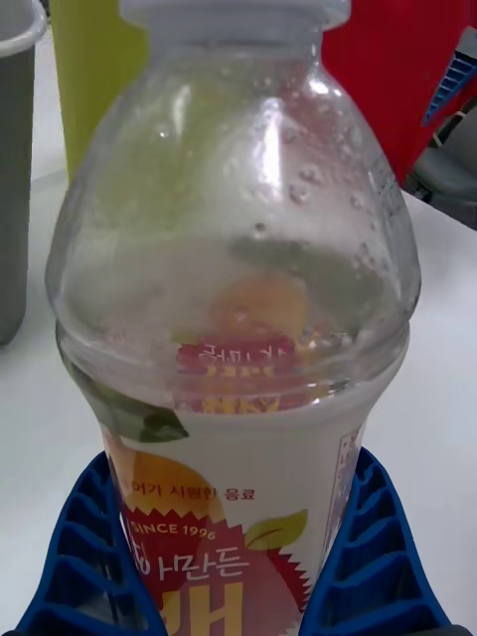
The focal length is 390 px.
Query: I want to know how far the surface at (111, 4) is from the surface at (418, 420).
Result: approx 0.451 m
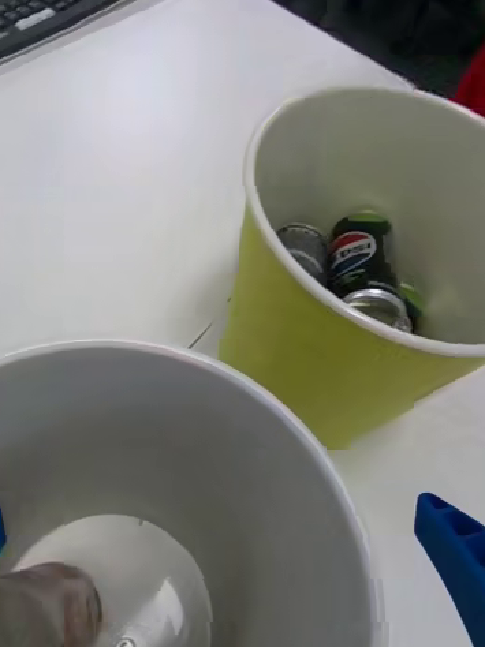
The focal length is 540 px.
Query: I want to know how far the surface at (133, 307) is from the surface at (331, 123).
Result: approx 0.237 m
